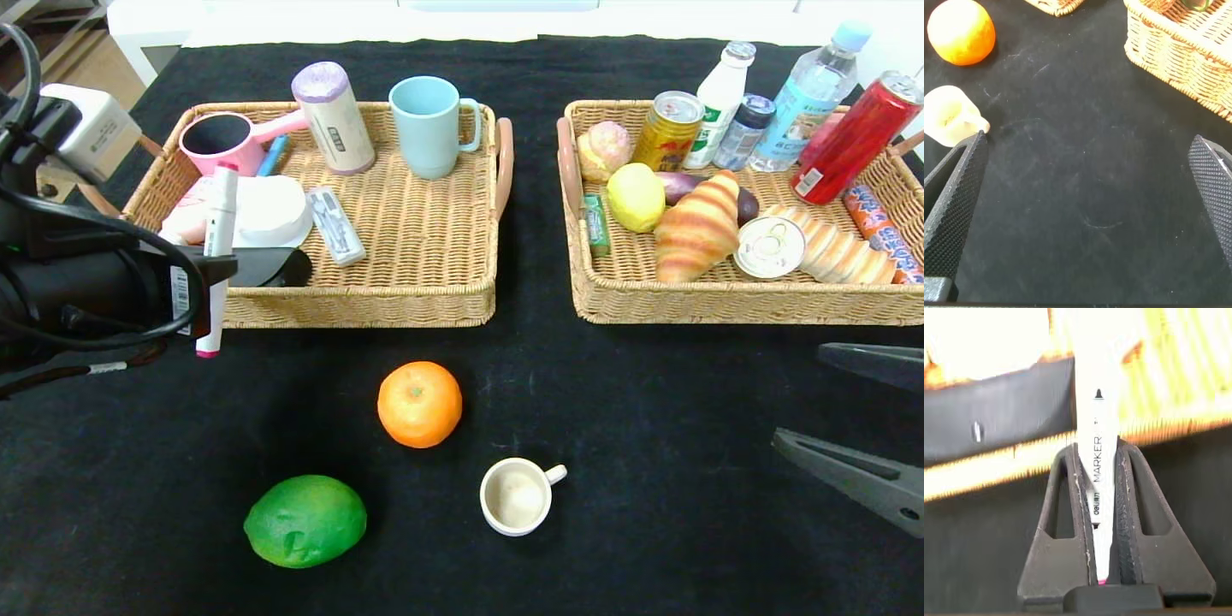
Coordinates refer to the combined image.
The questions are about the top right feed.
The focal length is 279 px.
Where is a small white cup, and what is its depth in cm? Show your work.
Position in the image: (949, 117)
Endpoints: (931, 137), (970, 100)
Size in the image = sqrt((970 - 931)^2 + (137 - 100)^2) = 54 px
Actual size ≈ 5.3 cm
Depth = focal length * actual size / size in the image = 279 * 5.3 / 54 = 27.4 cm
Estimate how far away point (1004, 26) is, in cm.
35.3
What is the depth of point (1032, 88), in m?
0.307
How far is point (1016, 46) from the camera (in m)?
0.335
